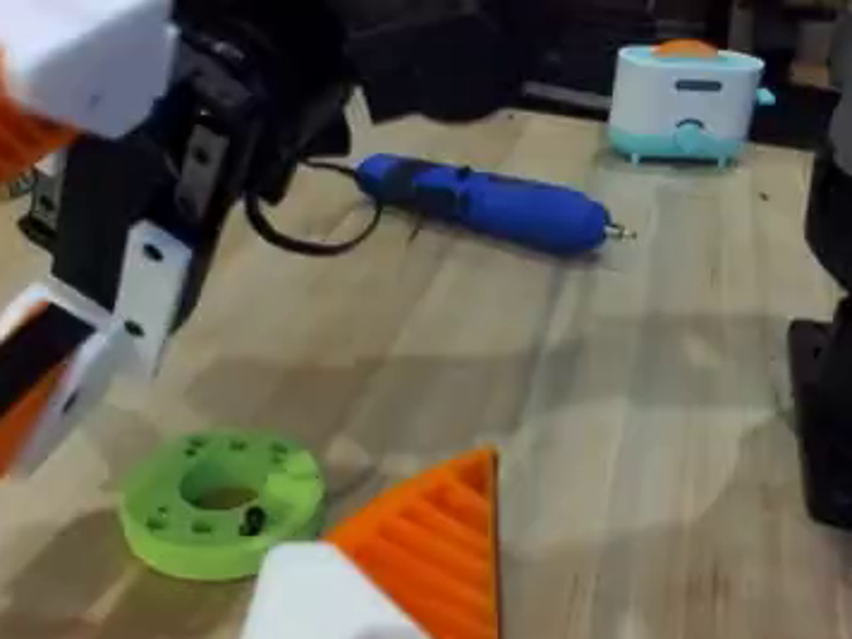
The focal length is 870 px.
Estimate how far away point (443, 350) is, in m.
0.531
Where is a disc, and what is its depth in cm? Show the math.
Position in the image: (223, 498)
Edge pixels: (120, 506), (321, 506)
Size in the image = 321 - 120 = 201 px
True size ≈ 8.5 cm
Depth = focal length · true size / size in the image = 870 · 8.5 / 201 = 36.8 cm
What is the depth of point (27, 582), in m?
0.361
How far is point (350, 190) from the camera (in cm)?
71.8
